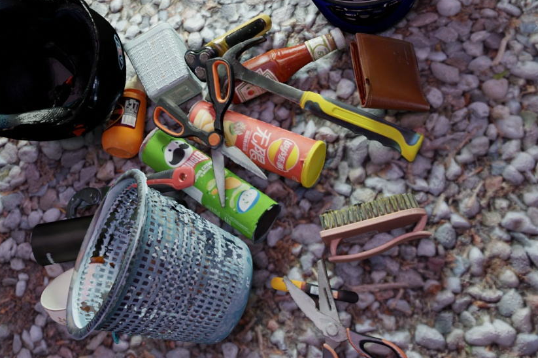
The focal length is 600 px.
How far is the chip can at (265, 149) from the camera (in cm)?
92.4
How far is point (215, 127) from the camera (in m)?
0.887
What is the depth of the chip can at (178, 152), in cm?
92.5
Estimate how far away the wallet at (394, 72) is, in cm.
88.5
